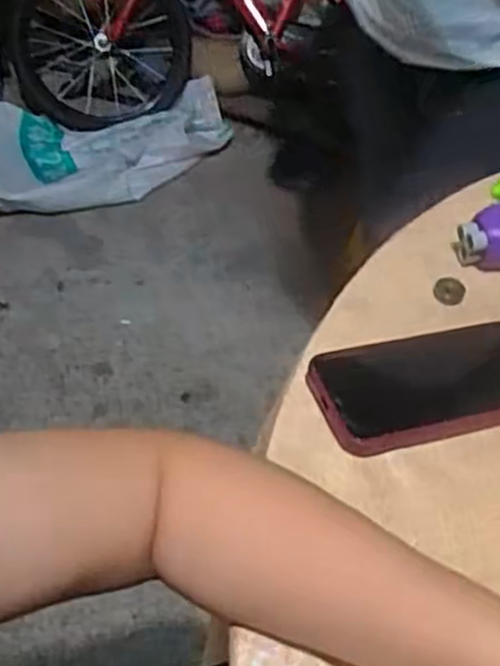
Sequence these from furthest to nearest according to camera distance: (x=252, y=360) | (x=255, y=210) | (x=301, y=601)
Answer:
(x=255, y=210)
(x=252, y=360)
(x=301, y=601)

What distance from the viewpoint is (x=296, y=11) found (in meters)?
1.831

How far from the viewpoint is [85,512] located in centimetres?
33.5

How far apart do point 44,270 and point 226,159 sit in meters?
0.544

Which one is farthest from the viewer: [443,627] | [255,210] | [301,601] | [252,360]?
[255,210]

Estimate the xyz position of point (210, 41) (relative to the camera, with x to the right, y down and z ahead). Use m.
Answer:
(-0.100, -0.740, 1.907)

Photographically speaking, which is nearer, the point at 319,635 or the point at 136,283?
the point at 319,635

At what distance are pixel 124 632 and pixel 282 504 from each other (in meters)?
0.869

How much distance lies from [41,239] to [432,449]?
52.16 inches

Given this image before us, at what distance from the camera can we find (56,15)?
1.755m

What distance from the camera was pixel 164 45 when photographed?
1.861m

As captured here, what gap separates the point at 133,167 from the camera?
1.763 meters

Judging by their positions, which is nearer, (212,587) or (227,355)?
(212,587)

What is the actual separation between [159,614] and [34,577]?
0.870 m

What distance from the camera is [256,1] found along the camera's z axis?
6.097 ft

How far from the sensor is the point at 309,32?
1.850 meters

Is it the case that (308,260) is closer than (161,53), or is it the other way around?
(308,260)

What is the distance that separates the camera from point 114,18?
1919 millimetres

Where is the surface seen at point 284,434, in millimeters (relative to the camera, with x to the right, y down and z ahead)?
(22, 62, 473)

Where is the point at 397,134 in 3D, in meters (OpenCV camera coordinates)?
(0.372, -0.499, 1.894)

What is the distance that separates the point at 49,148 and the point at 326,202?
0.655 metres

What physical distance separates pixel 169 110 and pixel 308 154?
358 mm

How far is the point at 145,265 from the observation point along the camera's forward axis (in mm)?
1643
